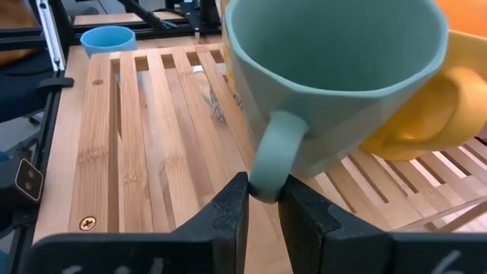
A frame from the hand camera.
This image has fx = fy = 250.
Prompt: Work out whether the handle located at (288,128) or the mug located at (335,59) is the more distant one.
Response: The mug.

Prompt: Determine the length of the handle located at (288,128).
Response: 3.5 cm.

Prompt: To pick up the handle located at (288,128), how wide is it across?
Response: 1.4 cm.

